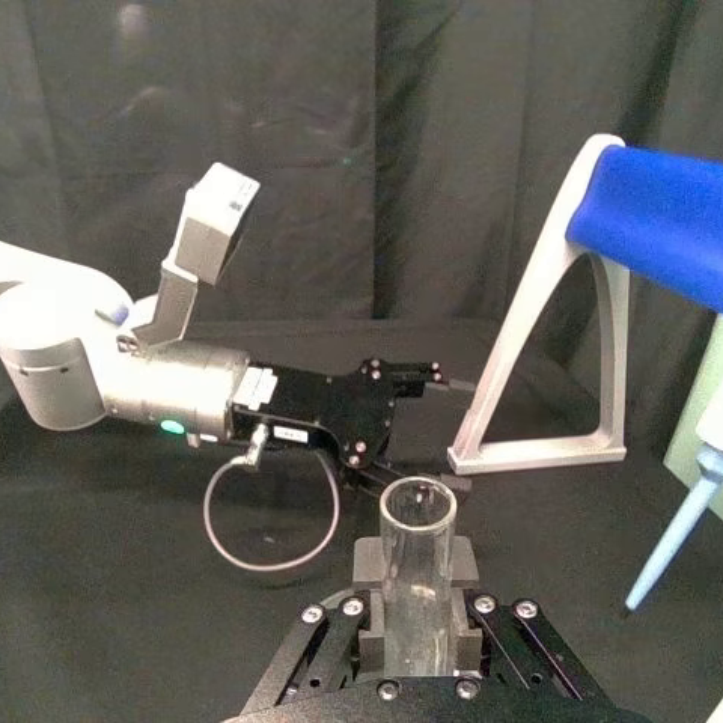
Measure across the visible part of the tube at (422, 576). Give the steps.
Real size ≈ 1.5 cm
Edges: (383, 576), (451, 576)
Size in pixels = 451 - 383 = 68 px
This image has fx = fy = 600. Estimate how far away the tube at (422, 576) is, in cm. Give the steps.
Depth = focal length × real size / size in pixels = 600 × 1.5 / 68 = 13.2 cm
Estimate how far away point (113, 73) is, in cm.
65.9
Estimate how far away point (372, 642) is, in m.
0.130
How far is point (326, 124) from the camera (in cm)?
70.4
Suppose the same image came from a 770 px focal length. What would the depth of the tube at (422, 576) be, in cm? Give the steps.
Depth = focal length × real size / size in pixels = 770 × 1.5 / 68 = 17.0 cm
